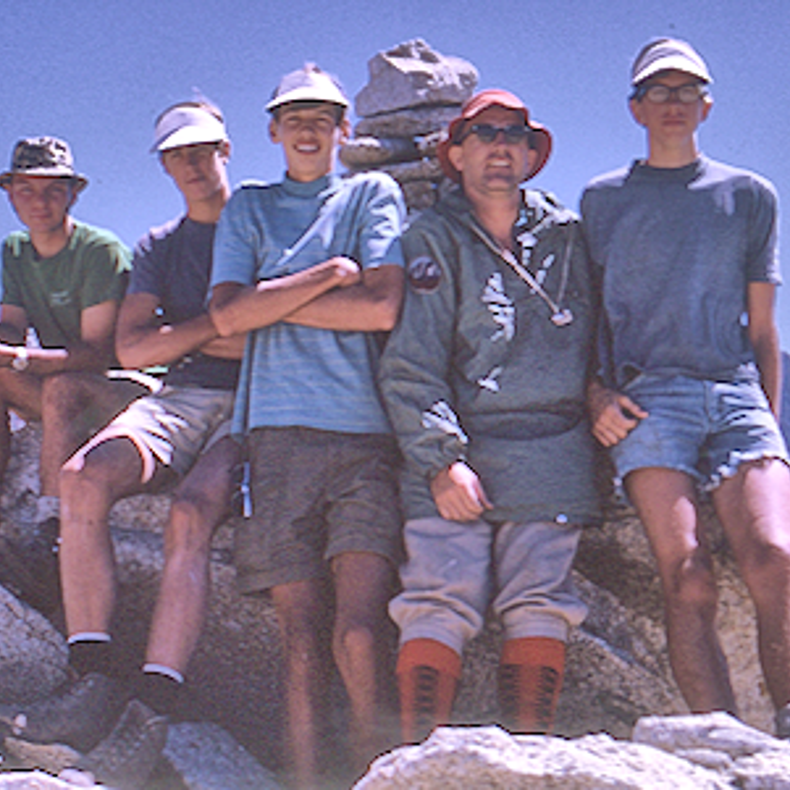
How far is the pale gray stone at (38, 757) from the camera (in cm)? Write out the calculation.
Opposite edges: (3, 745), (82, 758)
True size: about 36.8 cm
Size in pixels = sqrt((82 - 3)^2 + (758 - 745)^2) = 80 px
Focal length: about 1040 px
Depth = focal length * true size / size in pixels = 1040 * 36.8 / 80 = 478.4 cm
